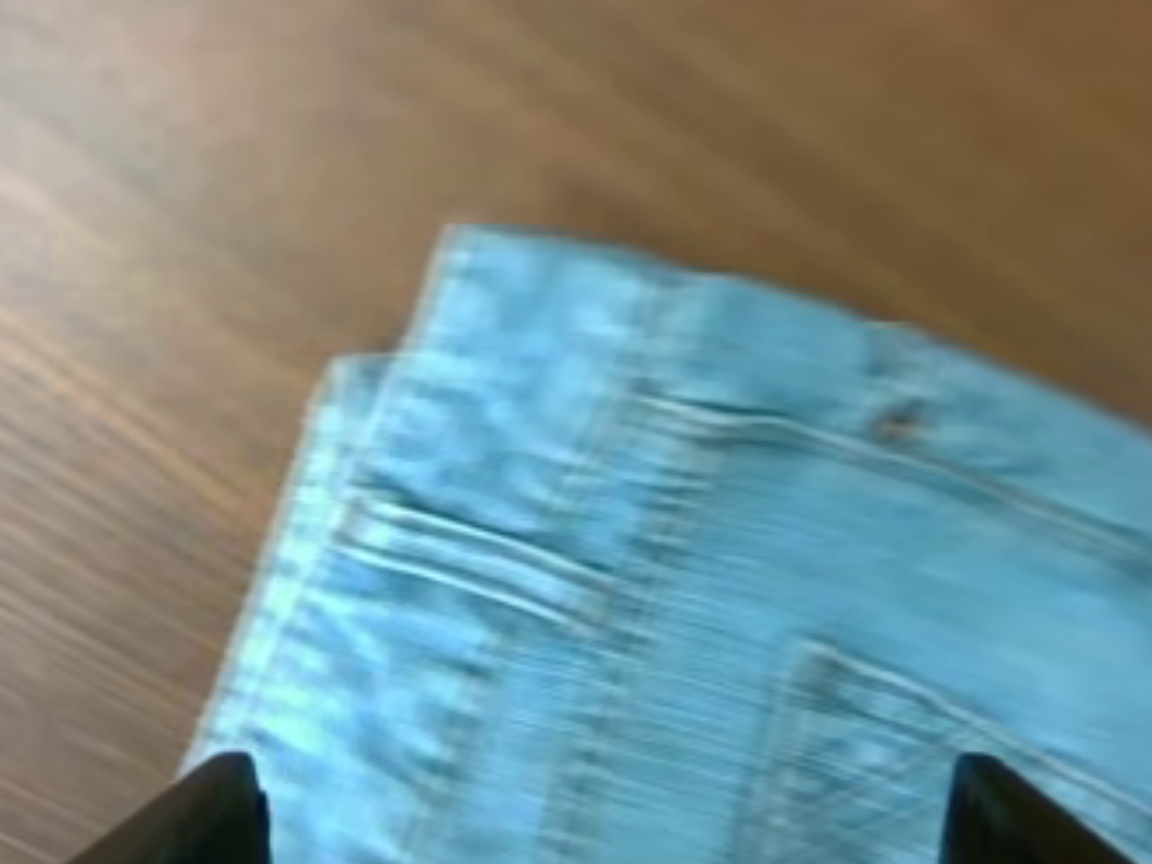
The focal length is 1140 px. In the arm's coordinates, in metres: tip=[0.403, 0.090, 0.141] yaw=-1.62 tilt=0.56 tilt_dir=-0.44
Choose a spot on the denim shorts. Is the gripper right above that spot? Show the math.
Denim shorts: pixel (709, 561)
Going straight down, the gripper lands at: (441, 604)
Gap right in the picture ≈ 0.060 m
Gap up in the picture ≈ 0.009 m
Picture right, in the arm's axes = (cos(yaw), sin(yaw)) = (cos(-1.62), sin(-1.62)) = (-0.049, -0.999)
Picture up, in the arm's axes = (-sin(yaw), cos(yaw)) = (0.999, -0.049)
Move = gap right × picture right + gap up × picture up = 0.060 × (-0.049, -0.999) + 0.009 × (0.999, -0.049) = (0.006, -0.060) m
Target = tip + move = (0.403, 0.090) + (0.006, -0.060) = (0.409, 0.030) m
Distance to move = √(0.006² + (-0.060)²) = 0.060 m
Lined up (within 0.02 m)? 0.060 ≥ 0.02, so no
